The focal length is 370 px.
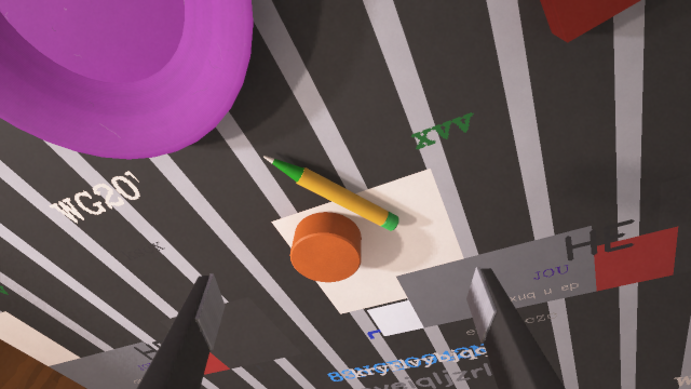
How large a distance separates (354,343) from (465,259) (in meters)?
0.14

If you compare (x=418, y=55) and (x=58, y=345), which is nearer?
(x=418, y=55)

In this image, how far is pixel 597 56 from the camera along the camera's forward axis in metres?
0.18

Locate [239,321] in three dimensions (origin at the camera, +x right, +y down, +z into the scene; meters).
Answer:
(-0.095, 0.114, 0.328)

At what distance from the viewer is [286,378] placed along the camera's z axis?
388mm

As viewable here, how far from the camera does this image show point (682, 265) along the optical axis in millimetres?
263

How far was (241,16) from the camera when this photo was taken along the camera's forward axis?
0.16 m

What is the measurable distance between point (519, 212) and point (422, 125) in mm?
94

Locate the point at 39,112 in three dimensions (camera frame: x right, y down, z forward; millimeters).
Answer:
(-161, -43, 192)

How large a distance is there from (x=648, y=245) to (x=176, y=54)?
32.1 centimetres

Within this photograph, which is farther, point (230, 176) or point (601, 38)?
point (230, 176)

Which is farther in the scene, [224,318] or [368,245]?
[224,318]

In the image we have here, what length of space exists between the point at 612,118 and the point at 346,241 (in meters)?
0.17

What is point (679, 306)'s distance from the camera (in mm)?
291

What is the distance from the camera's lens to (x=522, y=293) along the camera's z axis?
0.29 metres

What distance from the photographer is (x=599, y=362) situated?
34.5 centimetres

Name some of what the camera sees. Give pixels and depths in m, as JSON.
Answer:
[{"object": "cylinder", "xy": [326, 247], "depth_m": 0.236}, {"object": "marker", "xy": [337, 195], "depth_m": 0.225}]

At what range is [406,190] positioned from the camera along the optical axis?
233mm
